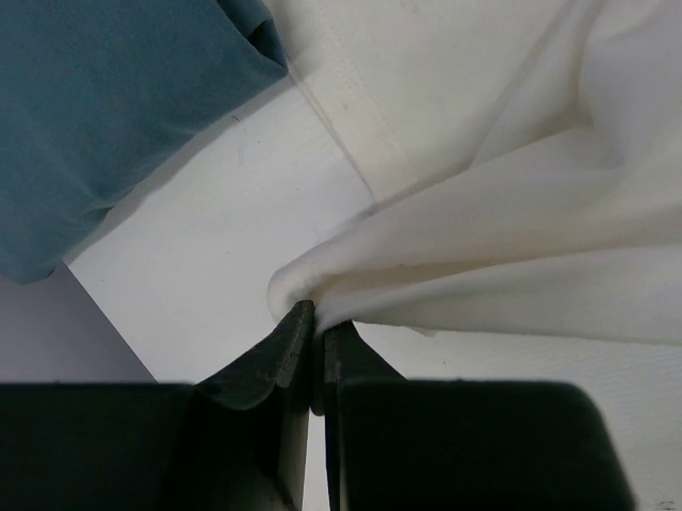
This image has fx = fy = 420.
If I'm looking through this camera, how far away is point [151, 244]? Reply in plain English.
The depth of point [151, 244] is 25.1 cm.
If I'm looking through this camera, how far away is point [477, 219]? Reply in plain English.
The depth of point [477, 219] is 14.8 cm.
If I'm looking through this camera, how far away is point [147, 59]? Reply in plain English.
The depth of point [147, 59] is 13.8 cm.
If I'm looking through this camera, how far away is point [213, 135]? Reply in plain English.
The depth of point [213, 135] is 19.8 cm.
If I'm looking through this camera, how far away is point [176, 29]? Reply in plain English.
The depth of point [176, 29] is 13.0 cm.
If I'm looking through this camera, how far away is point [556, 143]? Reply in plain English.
The depth of point [556, 143] is 13.6 cm.
